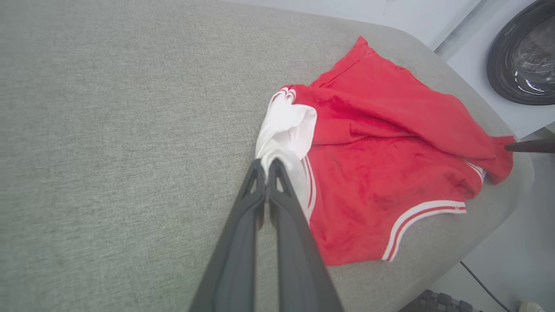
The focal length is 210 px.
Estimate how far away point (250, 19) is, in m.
0.344
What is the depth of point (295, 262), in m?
0.060
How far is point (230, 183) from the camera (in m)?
0.183
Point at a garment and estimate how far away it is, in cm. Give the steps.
Pixel: (399, 159)
Opposite edges: (332, 68), (429, 215)
Size in pixels = sqrt((429 - 332)^2 + (215 - 68)^2) = 176 px
Actual size ≈ 22.4 cm
Depth = focal length * actual size / size in pixels = 210 * 22.4 / 176 = 26.7 cm
